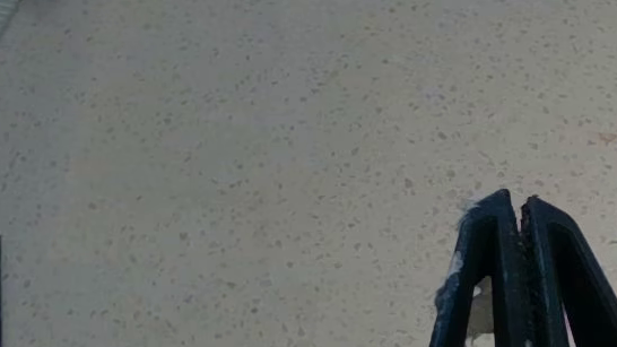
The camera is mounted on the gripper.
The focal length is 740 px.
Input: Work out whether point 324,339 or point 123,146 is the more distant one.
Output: Point 123,146
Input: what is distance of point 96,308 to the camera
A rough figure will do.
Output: 15 in
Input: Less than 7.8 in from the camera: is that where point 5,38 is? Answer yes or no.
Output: No
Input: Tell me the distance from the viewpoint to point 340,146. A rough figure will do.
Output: 15 in
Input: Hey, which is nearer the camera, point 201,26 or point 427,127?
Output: Point 427,127
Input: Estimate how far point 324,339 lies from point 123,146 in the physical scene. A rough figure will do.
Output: 6 in
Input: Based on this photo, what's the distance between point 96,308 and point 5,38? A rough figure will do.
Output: 7 in
